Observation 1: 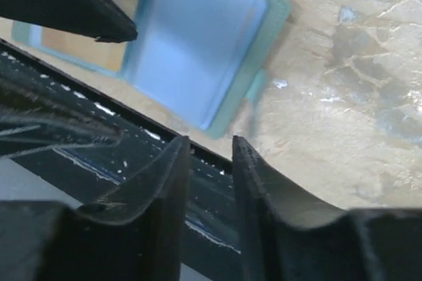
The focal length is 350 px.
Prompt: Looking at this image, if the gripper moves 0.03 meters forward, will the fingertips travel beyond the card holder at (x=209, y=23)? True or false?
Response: False

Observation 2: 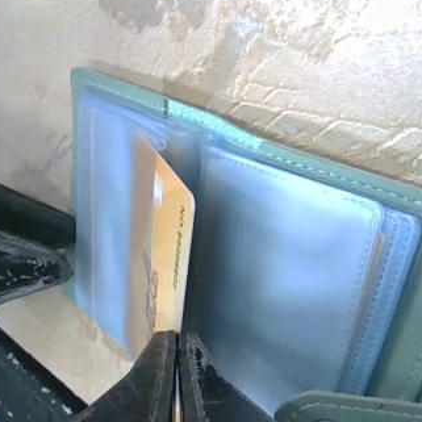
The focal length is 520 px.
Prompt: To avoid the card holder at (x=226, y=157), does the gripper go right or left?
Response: Left

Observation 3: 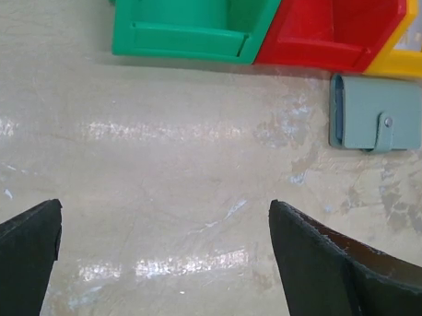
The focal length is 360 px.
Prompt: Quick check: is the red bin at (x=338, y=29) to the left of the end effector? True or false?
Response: False

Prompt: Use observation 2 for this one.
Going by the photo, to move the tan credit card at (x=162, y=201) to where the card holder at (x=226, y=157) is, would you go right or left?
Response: Right

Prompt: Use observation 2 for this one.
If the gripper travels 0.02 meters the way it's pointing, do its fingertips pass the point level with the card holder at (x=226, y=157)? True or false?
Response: False

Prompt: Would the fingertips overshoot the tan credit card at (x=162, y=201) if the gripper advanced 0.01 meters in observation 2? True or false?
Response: False

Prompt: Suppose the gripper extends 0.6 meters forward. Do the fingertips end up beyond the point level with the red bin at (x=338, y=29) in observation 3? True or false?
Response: True

